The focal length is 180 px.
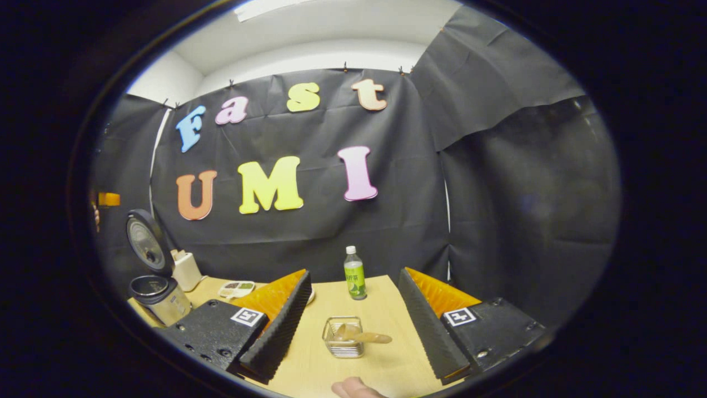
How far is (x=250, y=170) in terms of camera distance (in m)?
0.832

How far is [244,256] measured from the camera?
2.503 feet

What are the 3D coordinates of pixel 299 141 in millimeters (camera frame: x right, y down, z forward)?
(-298, -363, 901)

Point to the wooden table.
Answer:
[381, 366]

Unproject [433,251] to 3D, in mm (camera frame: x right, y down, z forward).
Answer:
(426, 317, 840)

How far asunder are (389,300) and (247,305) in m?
0.552

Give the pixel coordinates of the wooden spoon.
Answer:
(364,336)

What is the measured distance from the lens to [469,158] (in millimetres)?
669

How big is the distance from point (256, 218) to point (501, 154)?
115.4 cm

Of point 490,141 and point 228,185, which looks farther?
point 228,185

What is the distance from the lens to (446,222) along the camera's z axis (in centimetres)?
85.4

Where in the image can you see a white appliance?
[187,271]

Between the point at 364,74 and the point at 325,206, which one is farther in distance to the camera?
the point at 364,74

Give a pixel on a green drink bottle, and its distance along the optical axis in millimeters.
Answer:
(355, 273), 526 millimeters

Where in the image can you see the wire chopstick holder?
(342, 344)

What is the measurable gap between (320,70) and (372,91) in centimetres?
44.0

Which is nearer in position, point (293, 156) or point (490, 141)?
point (490, 141)

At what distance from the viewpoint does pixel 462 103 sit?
1.936ft

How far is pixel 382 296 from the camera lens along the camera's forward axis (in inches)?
20.57

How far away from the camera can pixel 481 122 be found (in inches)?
20.43

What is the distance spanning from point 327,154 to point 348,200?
299 millimetres

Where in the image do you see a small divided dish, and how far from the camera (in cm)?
[236,288], 54.6 cm

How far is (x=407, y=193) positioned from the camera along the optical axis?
2.874 ft
